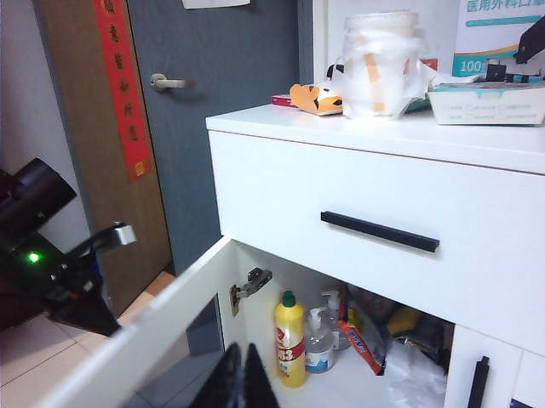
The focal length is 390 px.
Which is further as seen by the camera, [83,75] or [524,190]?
[83,75]

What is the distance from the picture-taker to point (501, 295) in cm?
39.9

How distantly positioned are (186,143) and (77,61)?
731mm

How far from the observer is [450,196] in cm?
40.1

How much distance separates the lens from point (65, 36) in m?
1.546

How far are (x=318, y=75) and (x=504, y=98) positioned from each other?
87.3 cm

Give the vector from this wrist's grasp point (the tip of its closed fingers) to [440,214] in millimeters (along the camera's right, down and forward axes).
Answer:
(183, -25, 318)

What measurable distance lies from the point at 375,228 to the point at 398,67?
0.198m

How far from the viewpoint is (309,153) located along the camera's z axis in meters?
0.500

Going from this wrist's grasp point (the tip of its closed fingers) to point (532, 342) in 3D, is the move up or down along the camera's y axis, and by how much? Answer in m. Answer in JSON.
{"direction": "down", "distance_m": 0.105}

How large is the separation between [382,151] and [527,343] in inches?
9.77

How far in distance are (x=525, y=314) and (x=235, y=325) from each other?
1.623 ft

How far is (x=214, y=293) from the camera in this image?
0.659m

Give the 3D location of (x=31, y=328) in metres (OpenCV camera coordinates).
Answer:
(-1.202, 0.617, 1.901)

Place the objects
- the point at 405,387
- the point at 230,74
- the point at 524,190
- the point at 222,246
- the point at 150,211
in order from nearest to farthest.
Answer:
1. the point at 524,190
2. the point at 222,246
3. the point at 405,387
4. the point at 230,74
5. the point at 150,211

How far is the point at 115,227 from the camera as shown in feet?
1.582

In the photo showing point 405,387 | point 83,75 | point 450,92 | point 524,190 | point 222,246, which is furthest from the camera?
point 83,75

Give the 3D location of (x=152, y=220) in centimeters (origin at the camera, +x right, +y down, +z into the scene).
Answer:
(-70.7, 10.1, 218.8)

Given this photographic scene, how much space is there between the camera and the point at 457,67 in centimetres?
79.2

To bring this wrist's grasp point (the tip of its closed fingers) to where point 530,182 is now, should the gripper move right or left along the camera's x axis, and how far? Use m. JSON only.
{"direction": "right", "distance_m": 0.236}

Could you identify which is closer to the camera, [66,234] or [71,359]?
[71,359]

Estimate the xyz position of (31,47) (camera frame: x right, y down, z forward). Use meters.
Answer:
(-1.013, -0.642, 1.594)

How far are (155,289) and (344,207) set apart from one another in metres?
1.910

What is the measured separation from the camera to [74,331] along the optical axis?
1.866 metres

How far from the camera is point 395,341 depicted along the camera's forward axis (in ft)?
3.133

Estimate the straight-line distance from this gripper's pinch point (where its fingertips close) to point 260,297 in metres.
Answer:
0.698

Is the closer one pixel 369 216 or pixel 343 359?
pixel 369 216
